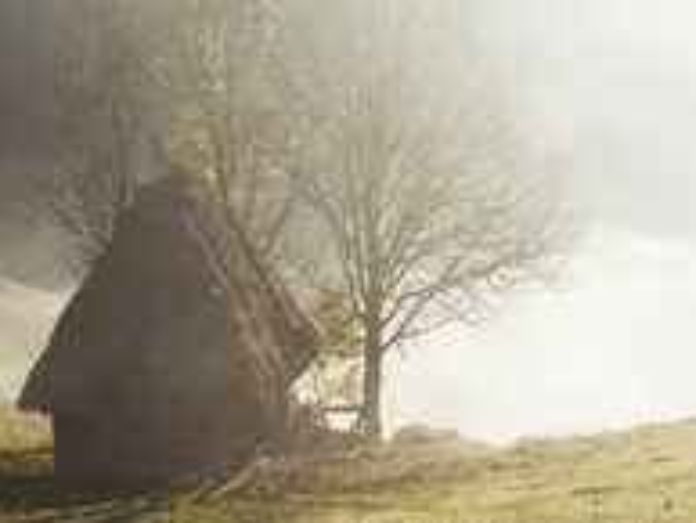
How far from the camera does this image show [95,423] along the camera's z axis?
19013 mm

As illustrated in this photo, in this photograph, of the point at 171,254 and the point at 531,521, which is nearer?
the point at 531,521

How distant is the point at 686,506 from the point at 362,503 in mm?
4655

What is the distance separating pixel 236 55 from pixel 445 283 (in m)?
7.35

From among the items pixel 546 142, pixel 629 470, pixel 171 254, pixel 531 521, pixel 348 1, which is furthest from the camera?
pixel 546 142

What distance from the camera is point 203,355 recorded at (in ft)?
61.4

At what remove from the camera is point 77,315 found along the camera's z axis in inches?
770

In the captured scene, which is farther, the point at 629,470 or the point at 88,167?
the point at 88,167

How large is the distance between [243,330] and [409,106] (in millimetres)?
9046

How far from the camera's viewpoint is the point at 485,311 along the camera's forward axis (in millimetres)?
28642

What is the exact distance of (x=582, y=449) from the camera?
2055 cm

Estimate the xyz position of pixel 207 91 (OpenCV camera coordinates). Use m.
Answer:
(-3.14, -3.98, 28.39)

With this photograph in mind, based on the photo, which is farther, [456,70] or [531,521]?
[456,70]

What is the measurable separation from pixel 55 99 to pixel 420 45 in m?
12.2

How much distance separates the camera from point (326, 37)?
86.9ft

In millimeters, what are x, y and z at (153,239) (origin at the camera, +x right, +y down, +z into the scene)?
(-3011, -351, 19758)

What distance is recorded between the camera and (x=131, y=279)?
64.6ft

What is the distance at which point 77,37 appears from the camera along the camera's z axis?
3244cm

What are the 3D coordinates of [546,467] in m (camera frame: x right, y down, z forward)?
(3.17, 3.32, 18.28)

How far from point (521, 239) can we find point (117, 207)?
1122 centimetres

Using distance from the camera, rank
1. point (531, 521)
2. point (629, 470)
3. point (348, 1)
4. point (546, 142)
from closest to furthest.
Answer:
point (531, 521) → point (629, 470) → point (348, 1) → point (546, 142)

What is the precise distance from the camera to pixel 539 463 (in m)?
18.9

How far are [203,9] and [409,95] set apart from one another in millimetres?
6081
